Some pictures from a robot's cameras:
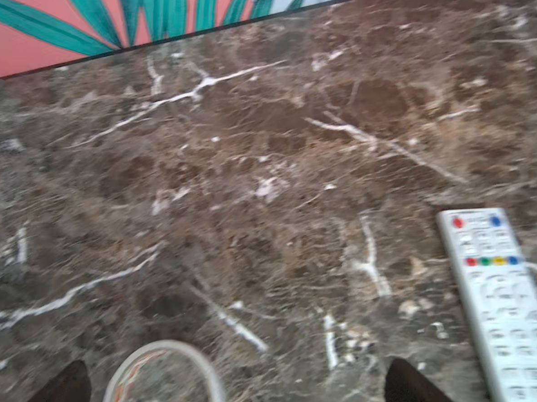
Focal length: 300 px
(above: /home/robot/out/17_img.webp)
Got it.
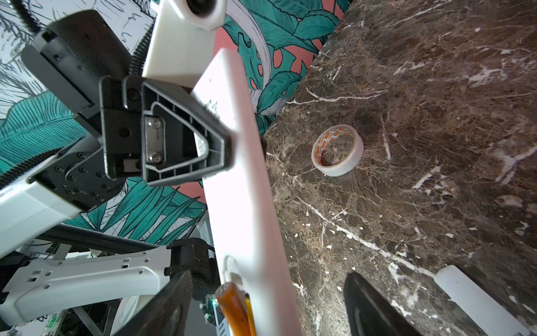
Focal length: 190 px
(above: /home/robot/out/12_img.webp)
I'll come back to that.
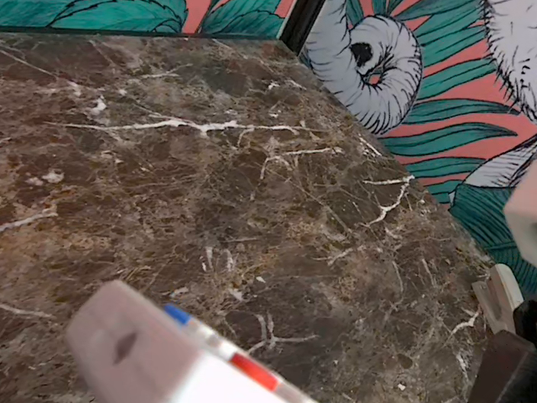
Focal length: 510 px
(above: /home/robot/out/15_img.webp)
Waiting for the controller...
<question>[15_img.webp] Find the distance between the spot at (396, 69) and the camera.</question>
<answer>About 0.806 meters</answer>
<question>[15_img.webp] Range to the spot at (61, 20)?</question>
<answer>About 0.652 meters</answer>
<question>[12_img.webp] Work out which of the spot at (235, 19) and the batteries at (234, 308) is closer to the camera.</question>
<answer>The batteries at (234, 308)</answer>
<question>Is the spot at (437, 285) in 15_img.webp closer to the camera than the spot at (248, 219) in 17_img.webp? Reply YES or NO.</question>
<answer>NO</answer>
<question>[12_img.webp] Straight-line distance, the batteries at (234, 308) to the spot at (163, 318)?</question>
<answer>About 0.038 meters</answer>
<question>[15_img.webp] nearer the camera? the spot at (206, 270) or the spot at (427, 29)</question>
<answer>The spot at (206, 270)</answer>
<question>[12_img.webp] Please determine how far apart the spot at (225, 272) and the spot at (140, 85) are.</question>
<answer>About 0.121 meters</answer>
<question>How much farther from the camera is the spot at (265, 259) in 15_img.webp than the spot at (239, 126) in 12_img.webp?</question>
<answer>0.405 meters</answer>
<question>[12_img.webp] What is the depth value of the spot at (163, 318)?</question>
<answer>About 0.068 meters</answer>
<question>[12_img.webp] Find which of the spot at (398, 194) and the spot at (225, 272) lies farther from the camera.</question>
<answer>The spot at (398, 194)</answer>
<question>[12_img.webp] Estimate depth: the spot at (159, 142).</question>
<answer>About 0.127 meters</answer>
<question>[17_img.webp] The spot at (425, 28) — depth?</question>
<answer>About 0.405 meters</answer>
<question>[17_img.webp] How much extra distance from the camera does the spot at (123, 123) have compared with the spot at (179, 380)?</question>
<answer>About 0.112 meters</answer>
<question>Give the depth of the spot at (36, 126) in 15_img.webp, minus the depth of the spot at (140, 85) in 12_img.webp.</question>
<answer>0.379 meters</answer>
